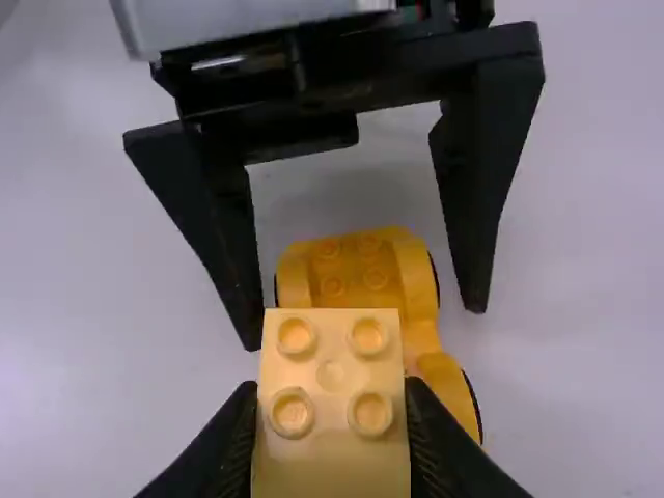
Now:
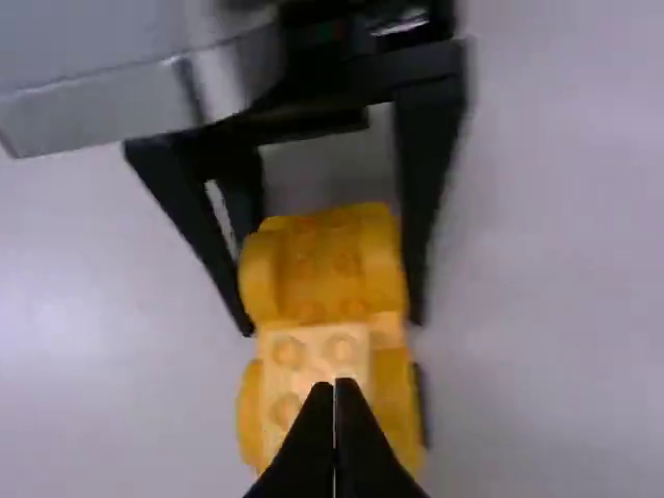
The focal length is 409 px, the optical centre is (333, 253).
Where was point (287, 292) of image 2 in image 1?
moved
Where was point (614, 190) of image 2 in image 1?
[573, 240]
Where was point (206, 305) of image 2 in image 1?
[190, 339]
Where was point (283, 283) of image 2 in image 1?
moved
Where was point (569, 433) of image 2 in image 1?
[555, 462]
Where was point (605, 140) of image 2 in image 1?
[561, 199]
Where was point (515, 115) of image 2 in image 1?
hidden
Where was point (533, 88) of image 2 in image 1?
hidden
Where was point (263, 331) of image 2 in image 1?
moved
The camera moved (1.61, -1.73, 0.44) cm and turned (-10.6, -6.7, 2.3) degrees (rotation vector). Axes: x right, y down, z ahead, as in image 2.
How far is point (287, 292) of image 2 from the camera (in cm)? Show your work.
Same point in image 1: it moved, so can't triangulate
Depth ≈ 14.2 cm
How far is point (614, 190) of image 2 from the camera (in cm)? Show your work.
Same point in image 1: (573, 240)
Lens distortion: small
Without the rotation = (573, 240) rotated by (10.6, 6.7, -2.3) degrees = (648, 147)
Disparity in y = 147 − 190 = -43 px
Pixels from centre = 147 − 253 = -106 px
Depth = (focal length × move down − pixels from centre × move ahead) ÷ disparity = (409 × (-1.73) − (-106) × 0.44) ÷ (-43) = (-707.57 − (-46.64)) ÷ (-43) = -660.93 ÷ (-43) = 15.4 cm
